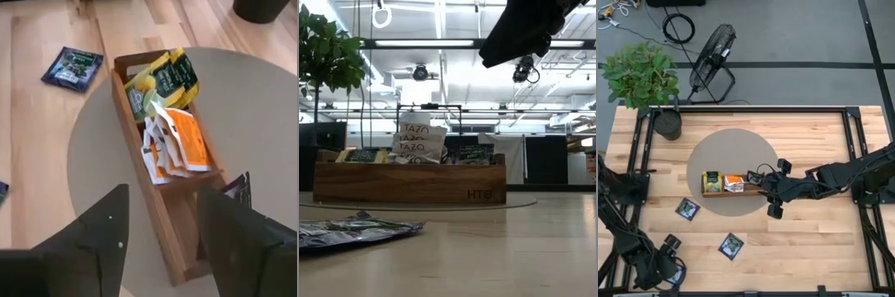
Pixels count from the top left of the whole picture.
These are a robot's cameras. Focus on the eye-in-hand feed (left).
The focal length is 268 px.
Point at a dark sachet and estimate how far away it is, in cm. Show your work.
Position in the image: (237, 189)
Edge pixels: (234, 180), (251, 204)
Span in the image = √((251 - 234)² + (204 - 180)²) = 29 px
Actual span ≈ 2.3 cm
Distance from the camera = focal length × actual span / span in the image = 268 × 2.3 / 29 = 21.3 cm
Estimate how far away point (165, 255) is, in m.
0.253
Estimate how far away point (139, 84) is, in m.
0.320
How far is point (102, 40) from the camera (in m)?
0.419
